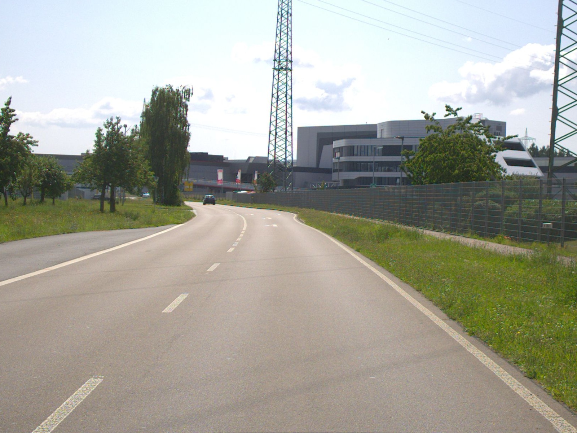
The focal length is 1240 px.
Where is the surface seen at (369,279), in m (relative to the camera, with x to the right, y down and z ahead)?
(1.46, 1.14, 22.36)

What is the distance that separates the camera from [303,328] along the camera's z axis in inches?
555

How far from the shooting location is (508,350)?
12.2 m

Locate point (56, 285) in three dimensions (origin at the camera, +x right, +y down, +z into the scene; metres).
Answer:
(-3.76, 1.12, 20.08)

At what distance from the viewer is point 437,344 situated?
12883 millimetres

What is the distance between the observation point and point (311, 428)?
8140 mm

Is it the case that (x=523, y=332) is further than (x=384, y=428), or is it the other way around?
(x=523, y=332)

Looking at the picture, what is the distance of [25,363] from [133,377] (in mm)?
1315

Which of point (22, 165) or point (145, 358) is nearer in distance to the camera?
point (145, 358)

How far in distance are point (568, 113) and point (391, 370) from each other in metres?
54.1

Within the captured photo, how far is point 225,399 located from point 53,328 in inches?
209

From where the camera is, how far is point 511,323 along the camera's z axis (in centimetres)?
1430

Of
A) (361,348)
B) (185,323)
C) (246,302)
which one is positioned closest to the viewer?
(361,348)

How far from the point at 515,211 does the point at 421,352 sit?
29.9 m

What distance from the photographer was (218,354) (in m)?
11.8

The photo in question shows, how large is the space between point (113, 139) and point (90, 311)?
60.1m

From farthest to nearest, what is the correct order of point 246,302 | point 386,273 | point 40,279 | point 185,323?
point 386,273 → point 40,279 → point 246,302 → point 185,323

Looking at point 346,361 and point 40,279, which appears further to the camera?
point 40,279

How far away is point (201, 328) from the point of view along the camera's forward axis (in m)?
14.1

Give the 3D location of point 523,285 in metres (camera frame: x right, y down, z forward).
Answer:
(3.85, 1.12, 20.23)

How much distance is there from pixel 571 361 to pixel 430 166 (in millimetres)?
55397

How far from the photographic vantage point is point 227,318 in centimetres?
1523

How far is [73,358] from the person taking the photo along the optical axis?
11.4 meters
